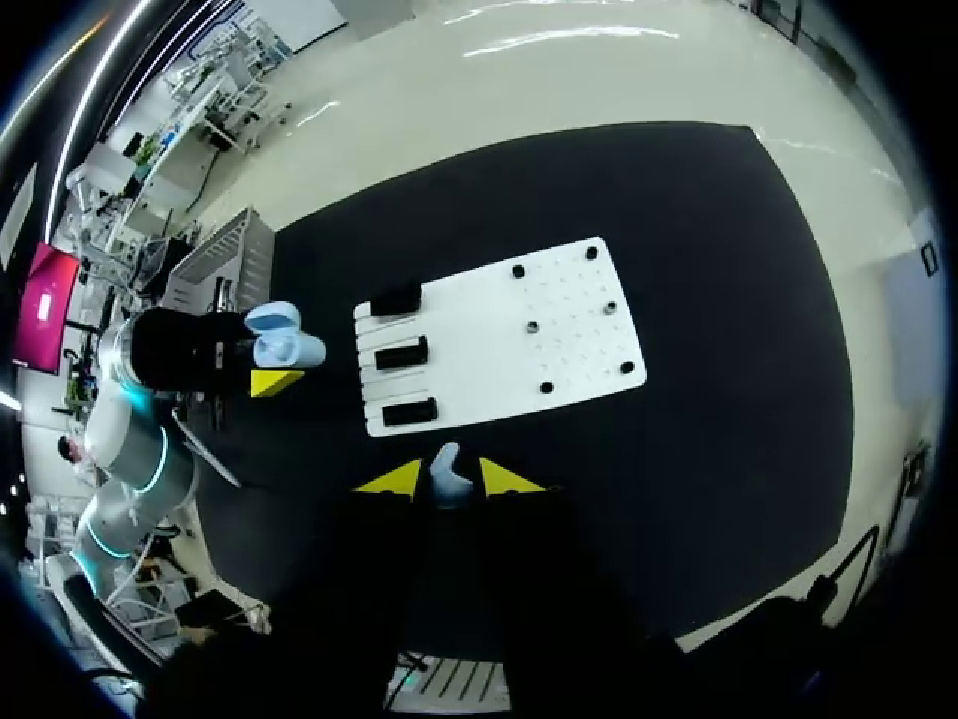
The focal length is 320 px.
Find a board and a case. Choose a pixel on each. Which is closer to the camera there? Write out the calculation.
Board: at (509, 337), depth: about 31.1 cm
Case: at (282, 337), depth: about 18.3 cm
Depths: 18.3 < 31.1
Closer: case
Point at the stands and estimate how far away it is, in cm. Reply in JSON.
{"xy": [401, 355], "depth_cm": 31.6}
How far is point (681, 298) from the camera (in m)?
0.271
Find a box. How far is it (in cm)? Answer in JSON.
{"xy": [226, 262], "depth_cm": 49.7}
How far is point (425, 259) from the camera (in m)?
0.359
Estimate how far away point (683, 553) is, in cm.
22.2
